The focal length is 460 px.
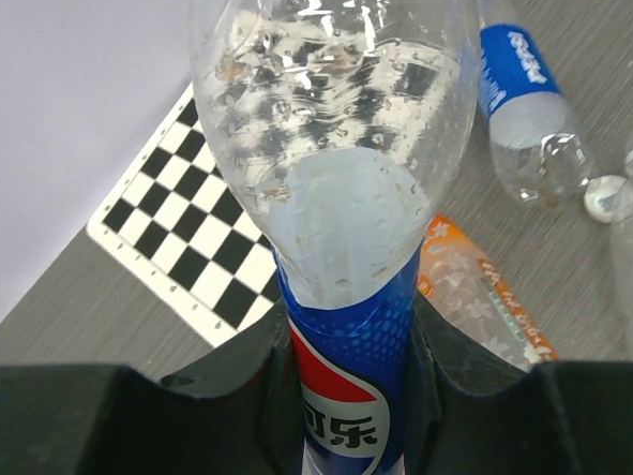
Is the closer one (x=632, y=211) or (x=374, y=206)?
(x=374, y=206)

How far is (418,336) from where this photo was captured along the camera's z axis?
9.6cm

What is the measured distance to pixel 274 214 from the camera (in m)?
0.081

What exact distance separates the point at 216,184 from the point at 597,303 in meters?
0.369

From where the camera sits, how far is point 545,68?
310mm

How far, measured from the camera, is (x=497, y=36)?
327 millimetres

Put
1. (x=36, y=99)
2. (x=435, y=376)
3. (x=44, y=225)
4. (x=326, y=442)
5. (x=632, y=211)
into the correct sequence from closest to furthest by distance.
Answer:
(x=435, y=376)
(x=326, y=442)
(x=632, y=211)
(x=36, y=99)
(x=44, y=225)

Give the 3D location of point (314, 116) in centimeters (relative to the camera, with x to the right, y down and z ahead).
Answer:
(0.0, -2.0, 7.7)

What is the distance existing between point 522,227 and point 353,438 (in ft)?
0.866

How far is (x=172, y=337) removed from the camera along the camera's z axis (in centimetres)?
44.3

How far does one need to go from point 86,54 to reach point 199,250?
0.252 m

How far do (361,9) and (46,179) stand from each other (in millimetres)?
578

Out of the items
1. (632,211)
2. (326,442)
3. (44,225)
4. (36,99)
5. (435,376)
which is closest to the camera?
(435,376)

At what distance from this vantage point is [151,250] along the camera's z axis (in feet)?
1.655

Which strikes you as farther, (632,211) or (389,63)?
(632,211)

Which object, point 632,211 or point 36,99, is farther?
point 36,99

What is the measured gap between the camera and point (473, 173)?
0.357 m

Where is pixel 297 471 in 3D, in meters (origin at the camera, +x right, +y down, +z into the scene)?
(-0.004, 0.050, 0.099)

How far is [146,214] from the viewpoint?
1.743ft

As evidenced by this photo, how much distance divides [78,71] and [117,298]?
249mm

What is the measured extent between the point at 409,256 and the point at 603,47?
1.207ft

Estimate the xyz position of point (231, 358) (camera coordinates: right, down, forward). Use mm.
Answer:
(-15, 22, 87)

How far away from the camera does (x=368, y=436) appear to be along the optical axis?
0.103 meters
